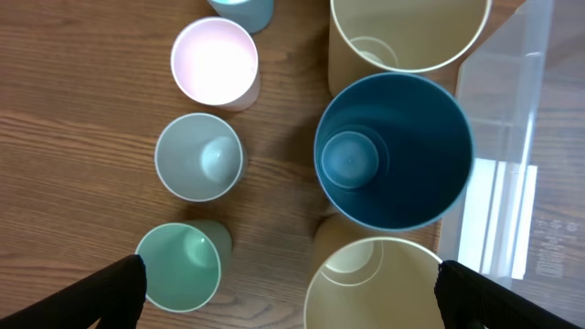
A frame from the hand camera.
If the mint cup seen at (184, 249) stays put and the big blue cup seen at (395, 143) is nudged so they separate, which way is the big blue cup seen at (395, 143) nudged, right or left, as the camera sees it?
right
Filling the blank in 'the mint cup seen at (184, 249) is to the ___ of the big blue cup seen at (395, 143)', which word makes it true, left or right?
left
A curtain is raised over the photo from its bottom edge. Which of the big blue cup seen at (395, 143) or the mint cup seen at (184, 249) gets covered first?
the mint cup
